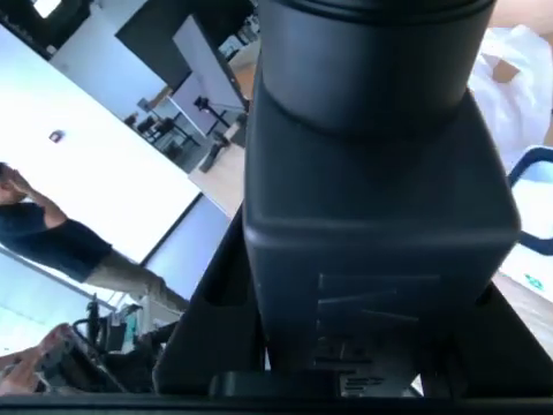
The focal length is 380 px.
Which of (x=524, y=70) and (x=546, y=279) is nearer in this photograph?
(x=546, y=279)

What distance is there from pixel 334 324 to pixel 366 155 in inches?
1.30

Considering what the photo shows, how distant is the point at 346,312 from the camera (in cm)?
6.7

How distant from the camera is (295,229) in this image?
0.052 meters

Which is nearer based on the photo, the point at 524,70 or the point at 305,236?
the point at 305,236

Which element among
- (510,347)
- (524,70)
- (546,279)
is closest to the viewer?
(510,347)

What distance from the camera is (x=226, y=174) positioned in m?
1.132

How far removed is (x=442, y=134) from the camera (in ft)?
0.191

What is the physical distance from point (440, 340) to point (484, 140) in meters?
0.042

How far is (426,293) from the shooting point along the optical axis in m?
0.061

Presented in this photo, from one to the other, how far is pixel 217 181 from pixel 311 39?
1.111 m

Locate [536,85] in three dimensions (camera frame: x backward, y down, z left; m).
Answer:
(-0.357, -0.123, -0.262)

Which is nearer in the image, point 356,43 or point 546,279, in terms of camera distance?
point 356,43

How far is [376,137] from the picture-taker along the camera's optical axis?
0.191 feet

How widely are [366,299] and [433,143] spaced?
0.028 metres

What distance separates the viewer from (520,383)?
0.063 meters

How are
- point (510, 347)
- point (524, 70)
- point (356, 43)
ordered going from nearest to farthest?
point (356, 43) → point (510, 347) → point (524, 70)

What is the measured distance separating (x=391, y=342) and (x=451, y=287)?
2.3 centimetres

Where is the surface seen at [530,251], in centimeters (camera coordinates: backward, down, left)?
(-27.4, 3.4, -19.6)

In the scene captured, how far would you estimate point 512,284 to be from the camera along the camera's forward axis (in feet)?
1.059

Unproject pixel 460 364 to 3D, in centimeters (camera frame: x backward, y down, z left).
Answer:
(-6.9, 3.0, -3.5)

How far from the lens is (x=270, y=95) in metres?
0.064

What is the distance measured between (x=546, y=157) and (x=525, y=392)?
0.314 meters
